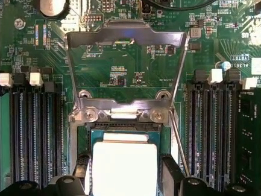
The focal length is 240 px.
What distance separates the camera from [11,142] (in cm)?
16.4

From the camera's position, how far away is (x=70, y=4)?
0.528 feet

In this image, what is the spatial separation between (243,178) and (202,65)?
0.252 ft

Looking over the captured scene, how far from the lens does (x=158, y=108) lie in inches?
6.42

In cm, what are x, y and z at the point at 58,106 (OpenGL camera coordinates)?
(-5.1, -0.6, -16.4)

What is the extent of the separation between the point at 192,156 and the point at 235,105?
0.045m

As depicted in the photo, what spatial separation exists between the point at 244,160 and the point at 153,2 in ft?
0.372

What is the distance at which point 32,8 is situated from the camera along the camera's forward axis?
6.30 inches

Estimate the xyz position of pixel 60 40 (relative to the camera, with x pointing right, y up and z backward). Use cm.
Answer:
(-4.9, 4.1, -16.3)

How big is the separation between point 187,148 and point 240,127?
0.037 meters

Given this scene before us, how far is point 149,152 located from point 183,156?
0.069ft

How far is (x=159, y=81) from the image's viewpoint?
0.168 m

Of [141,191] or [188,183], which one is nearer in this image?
[188,183]

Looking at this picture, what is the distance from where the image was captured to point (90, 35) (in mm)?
112

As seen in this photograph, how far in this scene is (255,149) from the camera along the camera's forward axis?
14.7 centimetres

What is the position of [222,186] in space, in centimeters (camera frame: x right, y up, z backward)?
(6.3, -6.1, -17.1)

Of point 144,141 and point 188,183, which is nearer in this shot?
point 188,183

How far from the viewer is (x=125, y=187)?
0.155 m

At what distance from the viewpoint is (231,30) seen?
0.168 m

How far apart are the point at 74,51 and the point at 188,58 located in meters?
0.079

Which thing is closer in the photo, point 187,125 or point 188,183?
point 188,183
